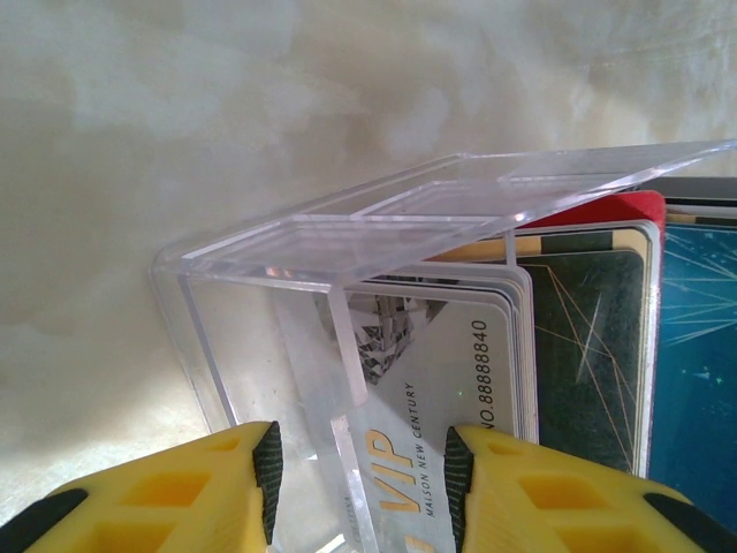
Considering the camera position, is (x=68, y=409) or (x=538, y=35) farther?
(x=538, y=35)

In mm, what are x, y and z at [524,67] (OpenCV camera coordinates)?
(54, -70, 148)

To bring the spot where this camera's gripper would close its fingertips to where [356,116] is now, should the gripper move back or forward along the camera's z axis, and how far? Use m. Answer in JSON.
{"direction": "forward", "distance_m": 0.022}

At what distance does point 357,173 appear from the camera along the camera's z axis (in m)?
0.120

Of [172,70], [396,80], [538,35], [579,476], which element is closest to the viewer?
[579,476]

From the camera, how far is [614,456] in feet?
0.345

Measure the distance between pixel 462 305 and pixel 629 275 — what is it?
0.037 m

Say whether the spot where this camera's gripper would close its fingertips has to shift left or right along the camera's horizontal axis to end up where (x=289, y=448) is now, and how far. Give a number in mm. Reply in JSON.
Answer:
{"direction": "left", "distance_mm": 21}

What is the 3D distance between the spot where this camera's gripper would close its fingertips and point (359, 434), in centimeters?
1.8

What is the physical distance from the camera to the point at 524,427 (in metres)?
0.089

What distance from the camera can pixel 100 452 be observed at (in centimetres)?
9.7

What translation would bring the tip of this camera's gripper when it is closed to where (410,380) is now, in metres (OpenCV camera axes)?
(0.010, -0.013, 0.001)

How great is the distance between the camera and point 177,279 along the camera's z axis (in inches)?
3.90

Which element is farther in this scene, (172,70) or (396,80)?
(396,80)

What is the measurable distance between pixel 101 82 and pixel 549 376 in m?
0.110

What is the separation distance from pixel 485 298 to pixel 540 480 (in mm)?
30

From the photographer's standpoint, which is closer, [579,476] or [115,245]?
[579,476]

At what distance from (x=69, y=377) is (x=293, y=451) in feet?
0.199

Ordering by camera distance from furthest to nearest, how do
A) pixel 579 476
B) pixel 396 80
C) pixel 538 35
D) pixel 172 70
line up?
1. pixel 538 35
2. pixel 396 80
3. pixel 172 70
4. pixel 579 476

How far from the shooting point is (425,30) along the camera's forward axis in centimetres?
12.3

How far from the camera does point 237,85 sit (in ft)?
0.321

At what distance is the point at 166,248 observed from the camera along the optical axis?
0.316 feet

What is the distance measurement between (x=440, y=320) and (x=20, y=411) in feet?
0.273

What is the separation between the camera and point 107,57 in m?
0.083

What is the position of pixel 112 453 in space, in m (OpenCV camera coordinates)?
(-0.055, 0.038, 0.098)

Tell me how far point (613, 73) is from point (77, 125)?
18.9cm

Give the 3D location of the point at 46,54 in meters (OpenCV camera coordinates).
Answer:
(-0.055, -0.039, 0.078)
